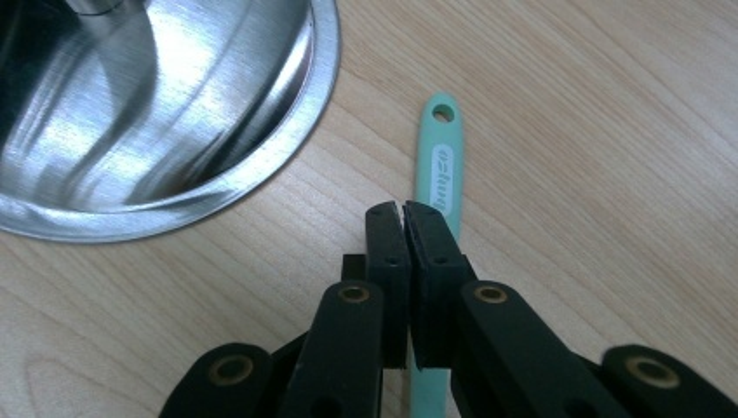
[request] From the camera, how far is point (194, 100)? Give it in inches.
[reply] Point (194, 100) sits about 5.0 in away.
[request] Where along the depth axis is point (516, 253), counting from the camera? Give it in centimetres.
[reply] Its depth is about 12.4 cm.
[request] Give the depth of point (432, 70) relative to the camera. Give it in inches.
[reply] Its depth is about 5.5 in.
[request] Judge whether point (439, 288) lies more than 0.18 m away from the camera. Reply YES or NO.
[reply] NO
